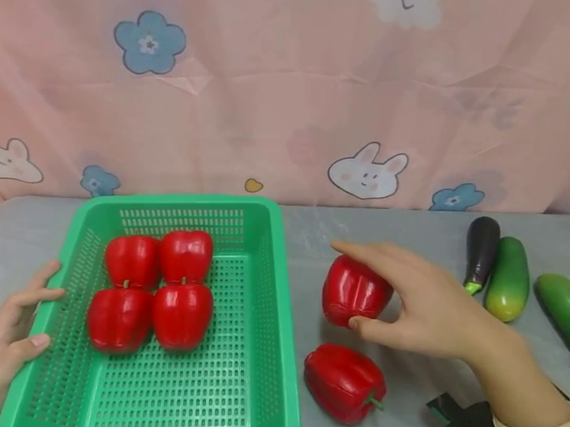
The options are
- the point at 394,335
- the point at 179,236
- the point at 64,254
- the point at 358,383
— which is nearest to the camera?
the point at 394,335

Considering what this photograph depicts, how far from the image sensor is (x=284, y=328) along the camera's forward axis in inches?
15.90

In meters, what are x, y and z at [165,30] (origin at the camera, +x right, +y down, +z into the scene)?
(-0.148, -0.248, 0.494)

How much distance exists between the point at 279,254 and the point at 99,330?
0.754ft

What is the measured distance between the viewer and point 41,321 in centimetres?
38.4

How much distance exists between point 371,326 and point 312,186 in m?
0.340

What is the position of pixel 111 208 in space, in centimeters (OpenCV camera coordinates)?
(-22.6, -0.7, 49.8)

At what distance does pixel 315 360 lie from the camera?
0.436 meters

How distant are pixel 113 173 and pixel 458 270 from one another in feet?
1.892

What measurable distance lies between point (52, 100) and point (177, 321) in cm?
37.9

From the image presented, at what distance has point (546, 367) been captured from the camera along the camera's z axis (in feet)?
1.642

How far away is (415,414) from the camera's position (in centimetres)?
44.2

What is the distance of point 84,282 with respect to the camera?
1.510ft

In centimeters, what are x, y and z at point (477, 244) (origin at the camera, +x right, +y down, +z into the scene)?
(29.5, 5.4, 62.2)

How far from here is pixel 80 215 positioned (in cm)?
48.6

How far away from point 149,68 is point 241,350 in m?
0.419

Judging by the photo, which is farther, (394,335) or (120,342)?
(120,342)

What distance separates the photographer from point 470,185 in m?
0.669

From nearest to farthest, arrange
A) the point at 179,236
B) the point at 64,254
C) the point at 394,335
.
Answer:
the point at 394,335, the point at 64,254, the point at 179,236

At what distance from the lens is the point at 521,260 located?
0.584m

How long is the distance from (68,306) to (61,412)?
12.2 cm

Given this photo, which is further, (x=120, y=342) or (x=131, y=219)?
(x=131, y=219)

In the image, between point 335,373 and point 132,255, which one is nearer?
point 335,373
